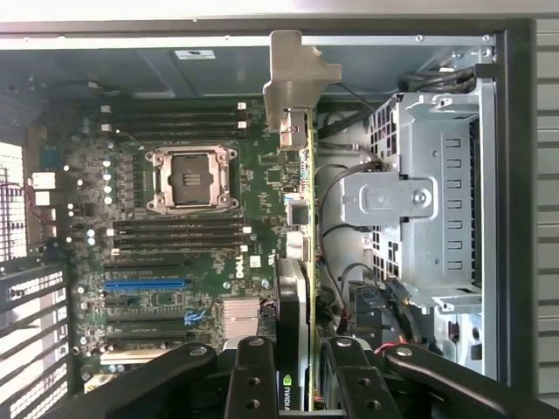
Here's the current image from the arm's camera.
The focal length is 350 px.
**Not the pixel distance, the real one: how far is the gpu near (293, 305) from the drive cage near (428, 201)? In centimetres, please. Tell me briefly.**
The distance of the gpu near (293, 305) from the drive cage near (428, 201) is about 23.5 cm.

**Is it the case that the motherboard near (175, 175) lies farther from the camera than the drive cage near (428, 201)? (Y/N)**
Y

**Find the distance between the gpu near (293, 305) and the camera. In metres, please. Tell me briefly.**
The camera sees the gpu near (293, 305) at a depth of 0.129 m.

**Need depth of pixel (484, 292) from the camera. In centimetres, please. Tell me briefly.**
The depth of pixel (484, 292) is 25.1 cm.

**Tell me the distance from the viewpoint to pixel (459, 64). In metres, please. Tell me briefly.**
Pixel (459, 64) lies at roughly 0.290 m from the camera.

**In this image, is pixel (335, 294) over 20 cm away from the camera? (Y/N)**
Y

